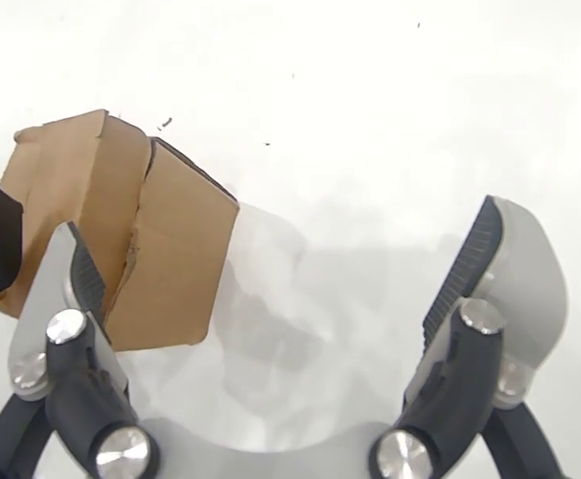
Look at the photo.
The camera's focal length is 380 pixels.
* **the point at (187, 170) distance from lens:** 15.8 centimeters.
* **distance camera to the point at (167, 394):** 20.6 centimeters.
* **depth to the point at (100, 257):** 12.9 centimeters.
